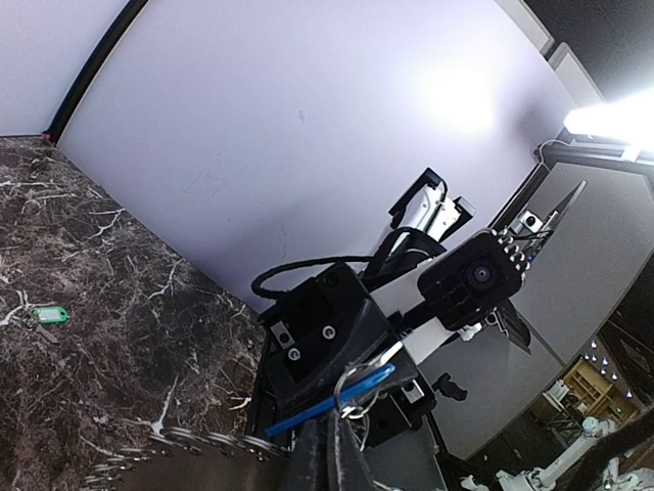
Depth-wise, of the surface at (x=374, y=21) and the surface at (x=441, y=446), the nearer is the surface at (x=374, y=21).
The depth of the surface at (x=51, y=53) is 507 mm.
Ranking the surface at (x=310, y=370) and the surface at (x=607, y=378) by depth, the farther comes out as the surface at (x=607, y=378).
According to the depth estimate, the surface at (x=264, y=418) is 484 mm from the camera.
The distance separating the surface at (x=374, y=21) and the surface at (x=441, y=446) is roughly 1034 mm.
